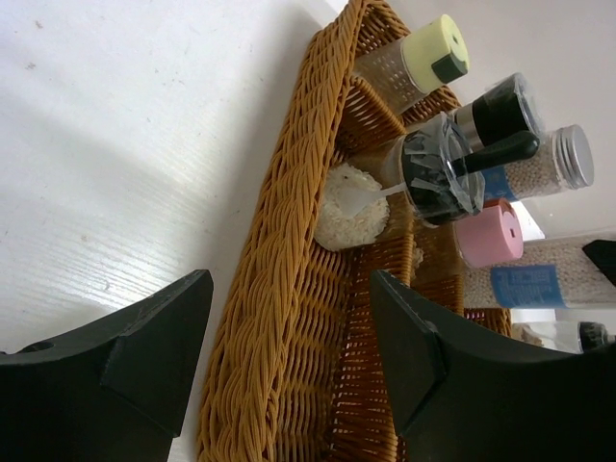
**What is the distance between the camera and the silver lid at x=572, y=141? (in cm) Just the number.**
32.2

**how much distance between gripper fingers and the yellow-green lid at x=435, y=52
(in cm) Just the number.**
21.8

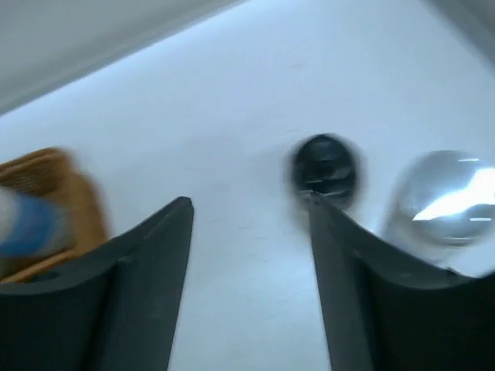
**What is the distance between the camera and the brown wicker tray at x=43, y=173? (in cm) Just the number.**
41.5

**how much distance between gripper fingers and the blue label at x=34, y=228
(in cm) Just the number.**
29.9

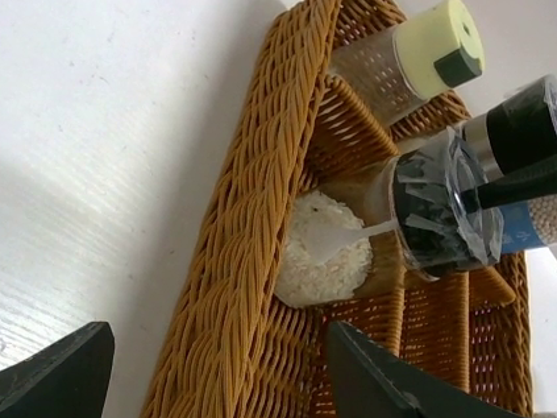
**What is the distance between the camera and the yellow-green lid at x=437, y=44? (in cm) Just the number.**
27.7

